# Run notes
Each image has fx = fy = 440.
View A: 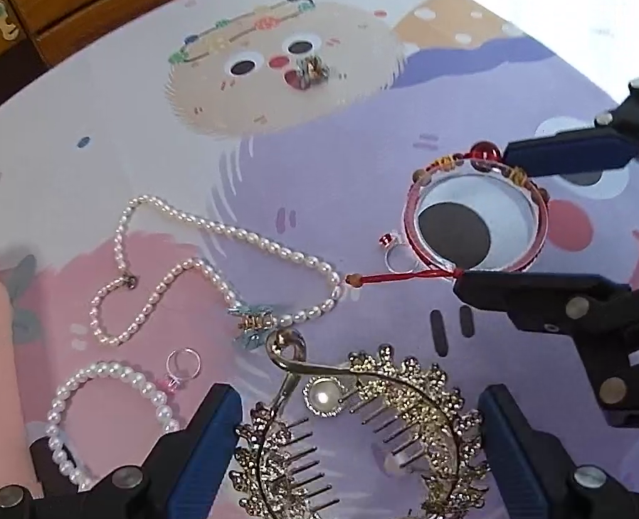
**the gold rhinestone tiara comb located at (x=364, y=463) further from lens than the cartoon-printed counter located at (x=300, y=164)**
nope

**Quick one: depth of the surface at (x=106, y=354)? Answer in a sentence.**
I'd say 8.2 inches.

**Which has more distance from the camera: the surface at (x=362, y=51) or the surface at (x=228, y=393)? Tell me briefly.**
Farther: the surface at (x=362, y=51)

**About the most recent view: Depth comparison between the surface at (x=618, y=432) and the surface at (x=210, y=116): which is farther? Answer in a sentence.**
That's the surface at (x=210, y=116).

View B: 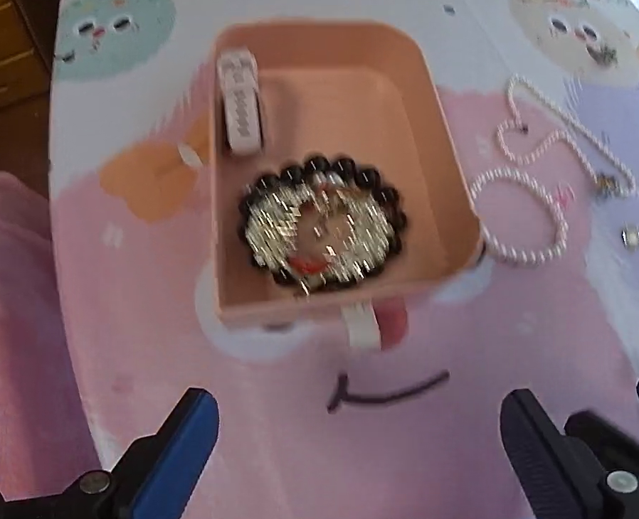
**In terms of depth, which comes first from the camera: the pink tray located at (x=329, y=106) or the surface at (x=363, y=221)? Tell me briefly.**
The surface at (x=363, y=221), I think.

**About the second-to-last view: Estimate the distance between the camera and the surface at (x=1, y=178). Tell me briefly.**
11.1 inches from the camera.

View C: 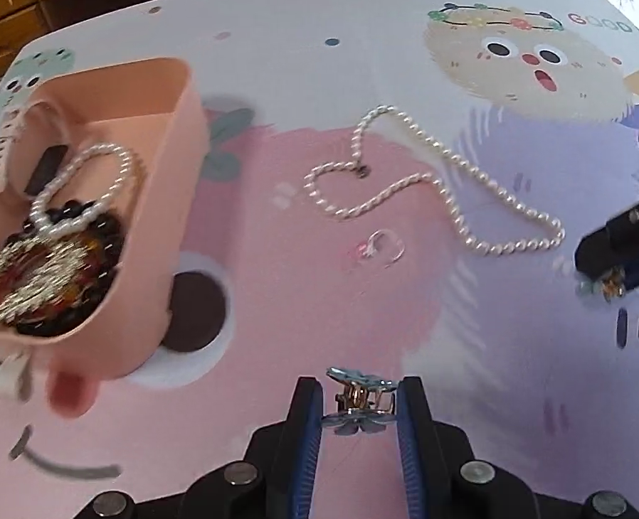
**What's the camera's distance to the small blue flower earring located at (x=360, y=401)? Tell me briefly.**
About 4.9 inches.

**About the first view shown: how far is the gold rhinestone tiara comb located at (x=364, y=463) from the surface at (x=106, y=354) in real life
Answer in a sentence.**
That's roughly 5.6 inches.

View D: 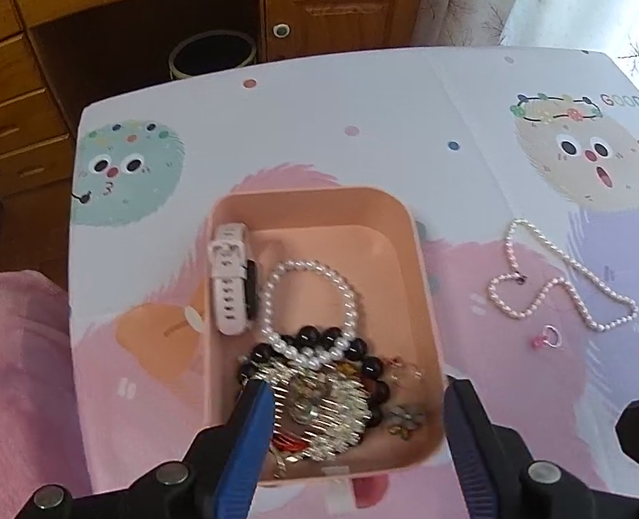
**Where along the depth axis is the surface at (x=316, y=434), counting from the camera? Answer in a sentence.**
The surface at (x=316, y=434) sits about 8.9 inches away.

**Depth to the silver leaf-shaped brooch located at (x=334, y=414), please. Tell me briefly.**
About 9.2 inches.

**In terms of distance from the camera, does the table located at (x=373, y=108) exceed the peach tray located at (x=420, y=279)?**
yep

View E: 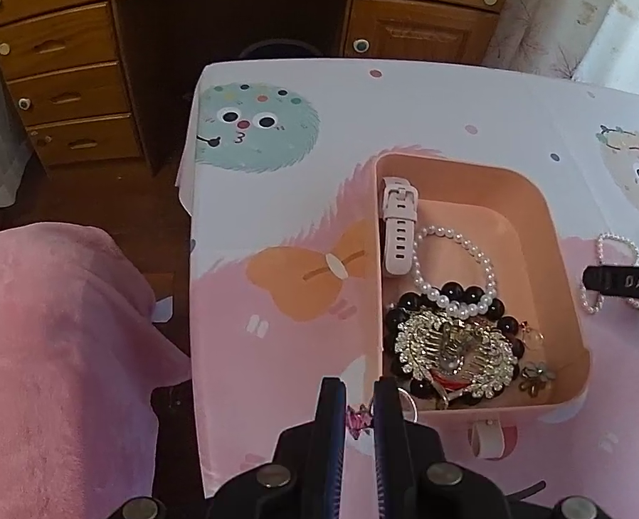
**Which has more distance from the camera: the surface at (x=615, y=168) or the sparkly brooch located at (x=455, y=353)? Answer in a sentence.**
My answer is the surface at (x=615, y=168).

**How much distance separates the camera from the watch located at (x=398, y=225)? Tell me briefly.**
10.1 inches or so.

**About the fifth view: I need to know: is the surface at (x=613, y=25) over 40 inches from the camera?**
nope

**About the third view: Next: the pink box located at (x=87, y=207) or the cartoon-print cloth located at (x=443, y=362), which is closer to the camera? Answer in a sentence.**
Pretty sure it's the cartoon-print cloth.

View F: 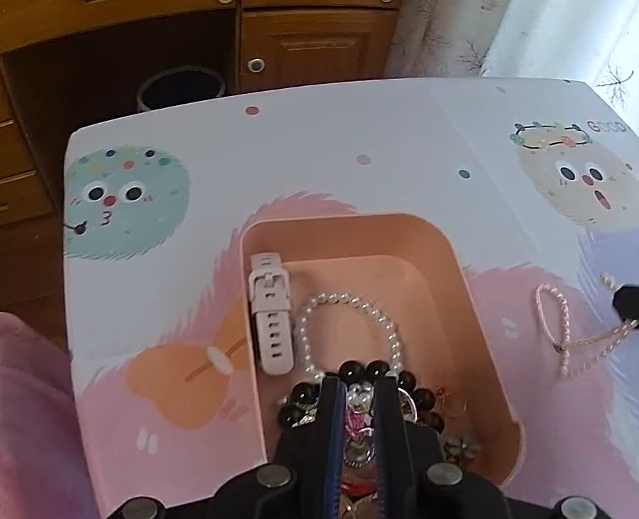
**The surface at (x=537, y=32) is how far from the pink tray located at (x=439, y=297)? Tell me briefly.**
approx 20.2 inches

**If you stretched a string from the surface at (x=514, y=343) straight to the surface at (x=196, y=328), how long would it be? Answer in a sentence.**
That's roughly 8.6 inches.

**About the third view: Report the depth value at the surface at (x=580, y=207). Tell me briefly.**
8.6 inches or so.

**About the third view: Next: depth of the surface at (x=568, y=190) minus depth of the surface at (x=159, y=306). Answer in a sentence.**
The surface at (x=568, y=190) is farther by 1.2 inches.

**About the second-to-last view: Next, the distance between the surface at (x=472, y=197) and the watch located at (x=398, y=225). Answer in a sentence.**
I'd say 4.2 inches.

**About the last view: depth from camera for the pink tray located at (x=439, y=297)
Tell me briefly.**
11.0 inches or so.

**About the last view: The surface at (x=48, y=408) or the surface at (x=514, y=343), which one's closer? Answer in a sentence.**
The surface at (x=514, y=343) is closest.

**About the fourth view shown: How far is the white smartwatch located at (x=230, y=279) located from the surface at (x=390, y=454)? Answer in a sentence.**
The distance is about 5.7 inches.

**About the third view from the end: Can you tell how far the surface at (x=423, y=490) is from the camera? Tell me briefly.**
Around 9.4 inches.

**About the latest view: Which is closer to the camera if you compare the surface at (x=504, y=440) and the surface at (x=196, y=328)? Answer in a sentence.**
The surface at (x=504, y=440) is closer.

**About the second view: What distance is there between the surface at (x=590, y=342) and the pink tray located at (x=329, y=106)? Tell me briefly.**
About 9.4 inches, straight-line.

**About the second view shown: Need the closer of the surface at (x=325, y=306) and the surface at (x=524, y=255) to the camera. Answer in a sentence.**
The surface at (x=325, y=306) is nearer the lens.

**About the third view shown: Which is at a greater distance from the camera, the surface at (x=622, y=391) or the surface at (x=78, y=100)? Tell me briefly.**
the surface at (x=78, y=100)

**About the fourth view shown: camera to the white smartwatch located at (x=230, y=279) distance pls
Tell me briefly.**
Depth: 9.7 inches.

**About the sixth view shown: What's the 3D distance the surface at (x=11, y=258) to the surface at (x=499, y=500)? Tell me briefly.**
Looks like 50.1 inches.

